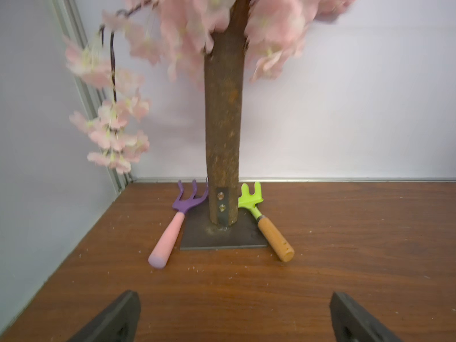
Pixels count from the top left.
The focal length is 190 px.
Which of the green rake at x=266, y=226 or the purple rake at x=176, y=223 does not have the other one to its left, from the camera's view?
=> the purple rake
If the wrist rolled 180 degrees so the camera is upside down, would the purple rake at x=176, y=223 show up to the right or left of the green rake at x=266, y=226?
=> right
